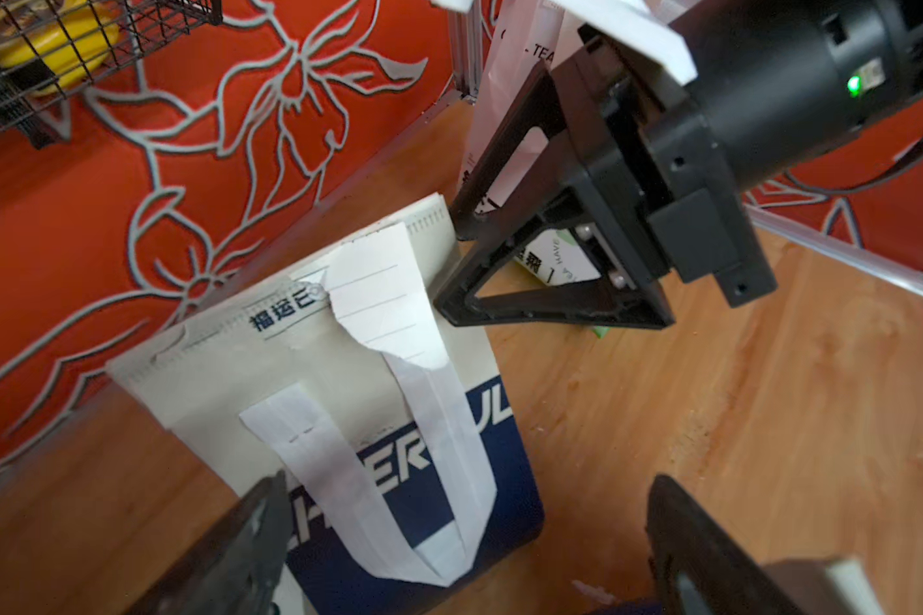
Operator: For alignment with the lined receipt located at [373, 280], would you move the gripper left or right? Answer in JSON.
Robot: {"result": "left"}
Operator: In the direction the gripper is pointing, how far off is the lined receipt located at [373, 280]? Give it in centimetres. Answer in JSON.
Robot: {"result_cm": 6.7}
